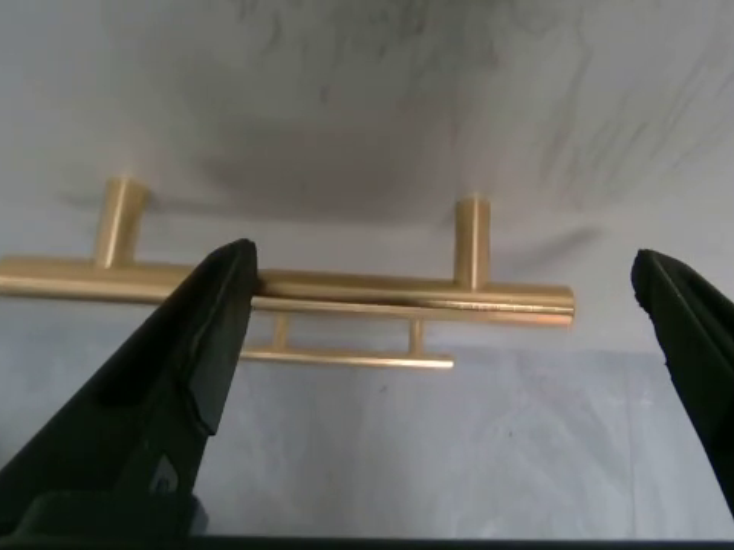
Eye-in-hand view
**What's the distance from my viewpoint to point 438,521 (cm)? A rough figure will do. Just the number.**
47

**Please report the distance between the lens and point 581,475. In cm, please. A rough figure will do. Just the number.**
48

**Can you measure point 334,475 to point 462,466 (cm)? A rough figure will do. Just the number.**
12

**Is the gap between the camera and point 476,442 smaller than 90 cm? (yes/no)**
Yes

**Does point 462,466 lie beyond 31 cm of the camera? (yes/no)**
Yes

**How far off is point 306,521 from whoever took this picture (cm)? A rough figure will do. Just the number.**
47

